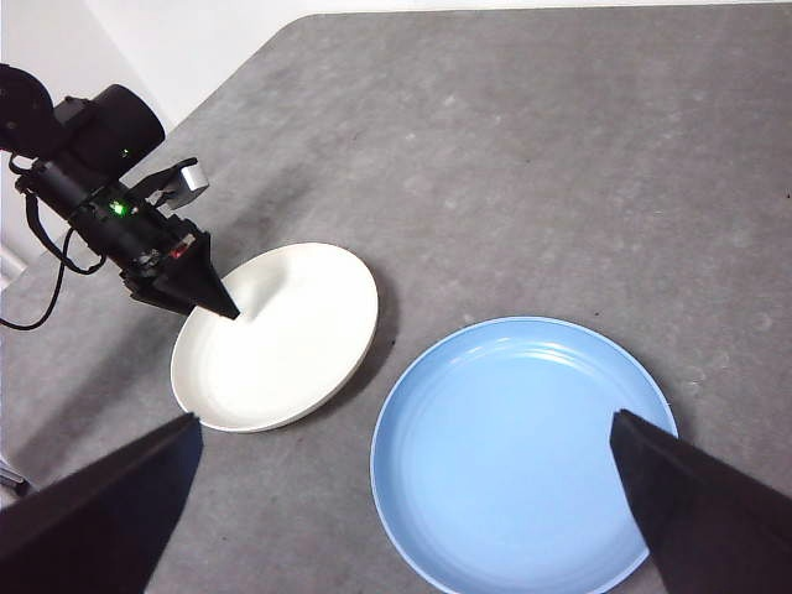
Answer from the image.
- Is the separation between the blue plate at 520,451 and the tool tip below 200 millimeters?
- No.
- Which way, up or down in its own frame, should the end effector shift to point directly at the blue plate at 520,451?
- Down.
